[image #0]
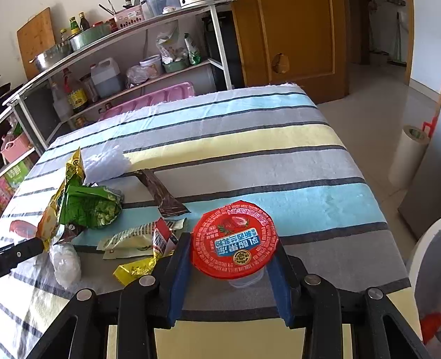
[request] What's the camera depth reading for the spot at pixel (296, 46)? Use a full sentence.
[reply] The spot at pixel (296, 46) has a depth from the camera of 101.7 centimetres.
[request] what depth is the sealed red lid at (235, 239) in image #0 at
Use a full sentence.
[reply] The sealed red lid at (235, 239) in image #0 sits 10.6 centimetres from the camera.
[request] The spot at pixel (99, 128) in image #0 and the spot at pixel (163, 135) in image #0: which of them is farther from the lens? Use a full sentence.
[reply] For the spot at pixel (99, 128) in image #0 versus the spot at pixel (163, 135) in image #0, the deeper object is the spot at pixel (99, 128) in image #0.
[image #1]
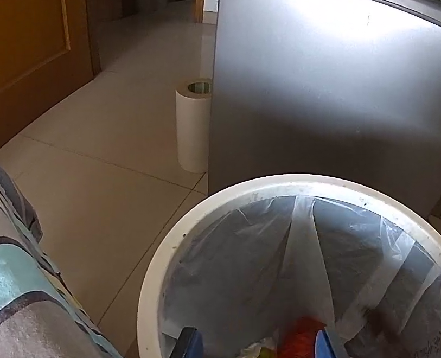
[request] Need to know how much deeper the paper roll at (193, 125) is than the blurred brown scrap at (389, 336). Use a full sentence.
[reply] The extra depth of the paper roll at (193, 125) over the blurred brown scrap at (389, 336) is 60.9 centimetres.
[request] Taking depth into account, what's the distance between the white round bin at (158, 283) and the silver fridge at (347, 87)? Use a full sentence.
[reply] The straight-line distance between the white round bin at (158, 283) and the silver fridge at (347, 87) is 43.8 centimetres.
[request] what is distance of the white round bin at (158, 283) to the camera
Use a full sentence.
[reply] The image puts the white round bin at (158, 283) at a depth of 19.4 centimetres.
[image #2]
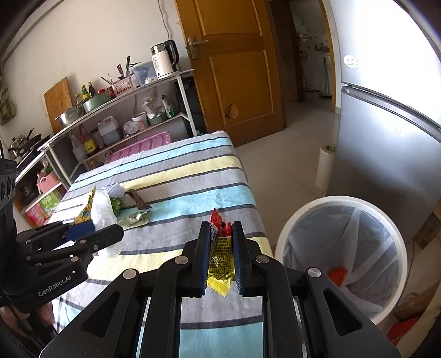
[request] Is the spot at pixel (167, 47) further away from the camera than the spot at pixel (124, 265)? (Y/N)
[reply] Y
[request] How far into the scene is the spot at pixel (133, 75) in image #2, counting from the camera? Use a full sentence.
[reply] Relative to the camera, the spot at pixel (133, 75) in image #2 sits at a depth of 91.1 centimetres.
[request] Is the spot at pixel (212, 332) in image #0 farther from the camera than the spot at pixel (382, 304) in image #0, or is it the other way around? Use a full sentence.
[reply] Between the spot at pixel (212, 332) in image #0 and the spot at pixel (382, 304) in image #0, the one lying at greater depth is the spot at pixel (212, 332) in image #0.
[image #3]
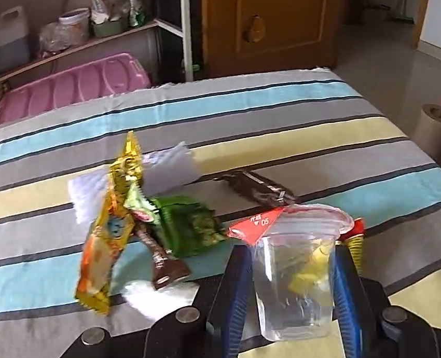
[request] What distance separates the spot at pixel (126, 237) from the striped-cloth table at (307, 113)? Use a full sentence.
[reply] The actual distance between the spot at pixel (126, 237) and the striped-cloth table at (307, 113) is close to 25.1 centimetres.
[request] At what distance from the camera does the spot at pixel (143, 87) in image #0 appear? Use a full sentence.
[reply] Relative to the camera, the spot at pixel (143, 87) in image #0 sits at a depth of 112.2 centimetres.
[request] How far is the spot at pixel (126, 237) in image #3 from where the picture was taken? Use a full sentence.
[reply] Looking through the camera, the spot at pixel (126, 237) in image #3 is about 22.3 centimetres away.
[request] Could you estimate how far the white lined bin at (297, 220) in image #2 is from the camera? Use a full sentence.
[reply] The white lined bin at (297, 220) in image #2 appears at a camera distance of 25.2 centimetres.
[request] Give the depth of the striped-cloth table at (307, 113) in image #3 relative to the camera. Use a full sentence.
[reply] Looking through the camera, the striped-cloth table at (307, 113) in image #3 is about 36.2 centimetres away.
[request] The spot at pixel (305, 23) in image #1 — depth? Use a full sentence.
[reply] From the lens, the spot at pixel (305, 23) in image #1 is about 46.6 centimetres away.
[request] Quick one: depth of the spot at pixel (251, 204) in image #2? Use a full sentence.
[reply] The z-distance from the camera to the spot at pixel (251, 204) in image #2 is 24.9 centimetres.
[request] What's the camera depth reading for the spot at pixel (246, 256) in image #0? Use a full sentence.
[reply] The spot at pixel (246, 256) in image #0 appears at a camera distance of 9.8 centimetres.
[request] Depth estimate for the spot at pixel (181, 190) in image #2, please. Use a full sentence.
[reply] From where the picture was taken, the spot at pixel (181, 190) in image #2 is about 30.0 centimetres away.
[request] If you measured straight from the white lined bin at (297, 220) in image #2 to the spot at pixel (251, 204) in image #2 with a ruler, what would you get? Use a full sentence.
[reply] As the crow flies, the white lined bin at (297, 220) in image #2 to the spot at pixel (251, 204) in image #2 is 8.5 centimetres.
